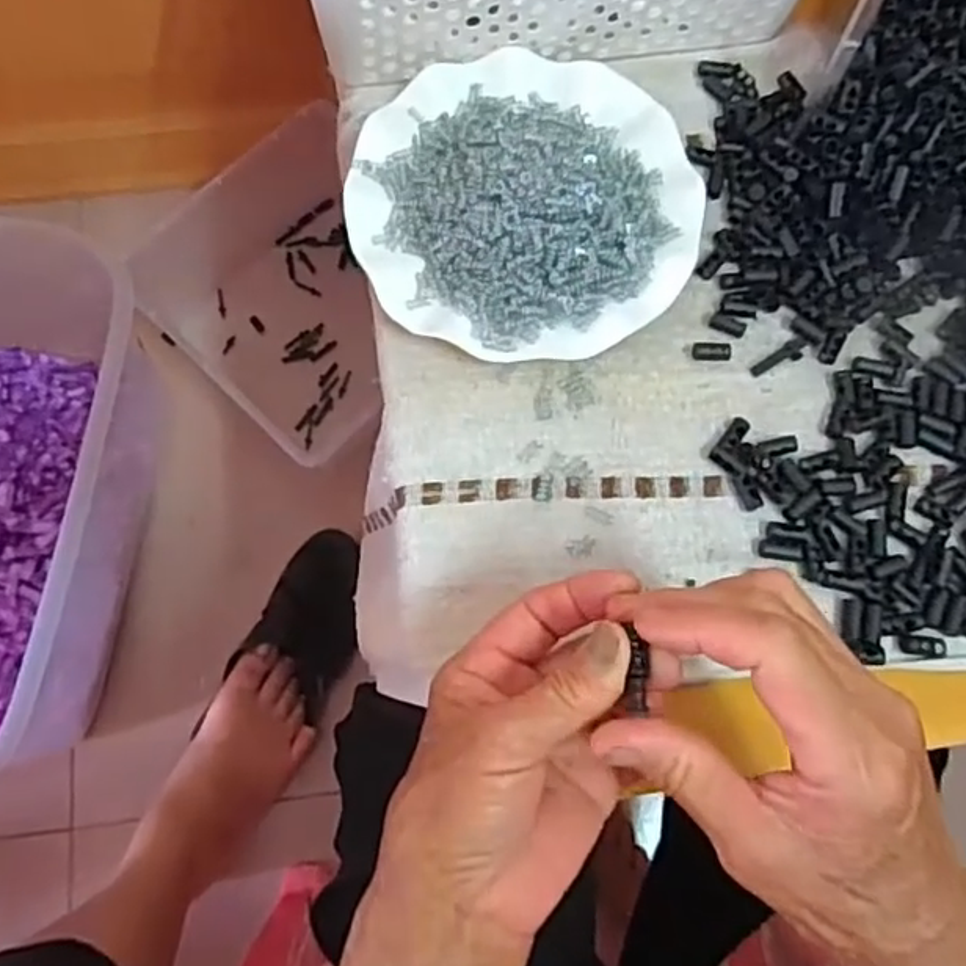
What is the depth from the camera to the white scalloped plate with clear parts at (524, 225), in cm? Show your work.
Edge pixels: (343, 206), (706, 206)
Physical size parallel to the image plane ~ 19.0 cm
Size in pixels = 706 - 343 = 363 px
Focal length ~ 880 px
Depth = focal length * physical size / size in pixels = 880 * 19.0 / 363 = 46.1 cm
